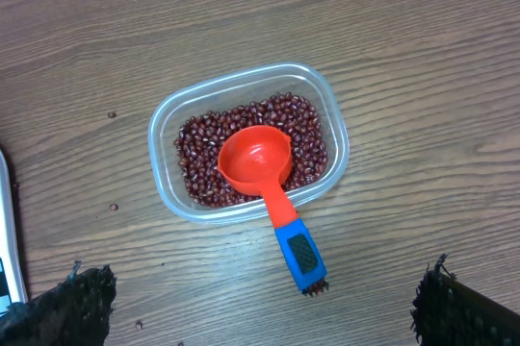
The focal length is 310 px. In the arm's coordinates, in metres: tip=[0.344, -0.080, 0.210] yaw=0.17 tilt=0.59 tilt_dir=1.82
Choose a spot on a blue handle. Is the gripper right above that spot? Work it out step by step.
Blue handle: at (304, 260)
Going straight down, the gripper lands at: (278, 250)
Error right in the picture ≈ 0.017 m
Error up in the picture ≈ -0.006 m
Picture right, in the arm's axes = (cos(yaw), sin(yaw)) = (cos(0.17), sin(0.17)) = (0.986, 0.169)
Picture up, in the arm's axes = (-sin(yaw), cos(yaw)) = (-0.169, 0.986)
Move = error right × picture right + error up × picture up = 0.017 × (0.986, 0.169) + (-0.006) × (-0.169, 0.986) = (0.018, -0.003) m
Goal = tip + move = (0.344, -0.080) + (0.018, -0.003) = (0.362, -0.083) m
Length of the move = √(0.018² + (-0.003)²) = 0.018 m
Lined up (within 0.02 m)? 0.018 < 0.02, so yes
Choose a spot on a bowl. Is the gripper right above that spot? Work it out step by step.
Bowl: at (247, 86)
Going straight down, the gripper lands at: (278, 250)
Error right in the picture ≈ -0.028 m
Error up in the picture ≈ 0.136 m
Picture right, in the arm's axes = (cos(yaw), sin(yaw)) = (cos(0.17), sin(0.17)) = (0.986, 0.169)
Picture up, in the arm's axes = (-sin(yaw), cos(yaw)) = (-0.169, 0.986)
Move = error right × picture right + error up × picture up = -0.028 × (0.986, 0.169) + 0.136 × (-0.169, 0.986) = (-0.051, 0.129) m
Goal = tip + move = (0.344, -0.080) + (-0.051, 0.129) = (0.293, 0.049) m
Length of the move = √((-0.051)² + 0.129²) = 0.139 m
Lined up (within 0.02 m)? 0.139 ≥ 0.02, so no
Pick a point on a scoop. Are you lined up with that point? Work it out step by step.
Scoop: at (255, 150)
Going straight down, the gripper lands at: (278, 250)
Error right in the picture ≈ -0.024 m
Error up in the picture ≈ 0.086 m
Picture right, in the arm's axes = (cos(yaw), sin(yaw)) = (cos(0.17), sin(0.17)) = (0.986, 0.169)
Picture up, in the arm's axes = (-sin(yaw), cos(yaw)) = (-0.169, 0.986)
Move = error right × picture right + error up × picture up = -0.024 × (0.986, 0.169) + 0.086 × (-0.169, 0.986) = (-0.038, 0.081) m
Goal = tip + move = (0.344, -0.080) + (-0.038, 0.081) = (0.306, 0.001) m
Length of the move = √((-0.038)² + 0.081²) = 0.089 m
Lined up (within 0.02 m)? 0.089 ≥ 0.02, so no
